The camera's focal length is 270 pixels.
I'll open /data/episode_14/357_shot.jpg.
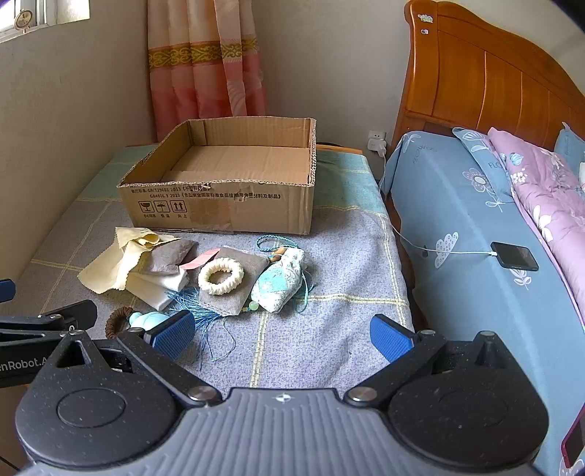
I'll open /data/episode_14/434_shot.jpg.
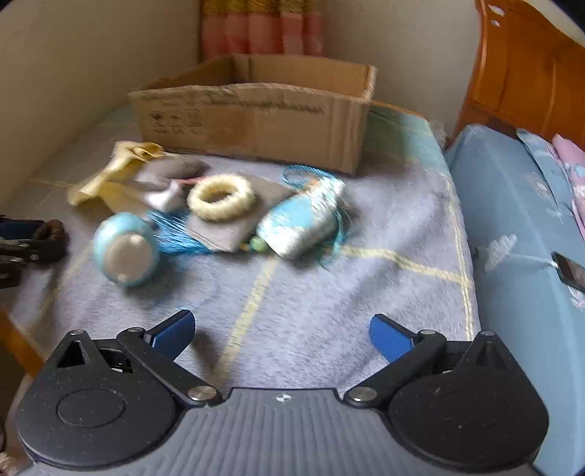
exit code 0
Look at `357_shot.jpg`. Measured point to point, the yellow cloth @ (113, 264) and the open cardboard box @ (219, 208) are 16.2 centimetres apart.
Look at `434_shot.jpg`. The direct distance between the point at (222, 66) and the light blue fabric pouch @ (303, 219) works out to 36.7 centimetres.
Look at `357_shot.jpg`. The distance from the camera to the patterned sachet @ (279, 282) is 27.4 centimetres.
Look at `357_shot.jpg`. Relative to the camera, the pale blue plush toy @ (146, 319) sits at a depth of 21.2 centimetres.
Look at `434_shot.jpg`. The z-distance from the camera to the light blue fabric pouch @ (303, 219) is 18.2 centimetres.
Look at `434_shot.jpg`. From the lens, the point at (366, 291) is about 16.8 centimetres away.
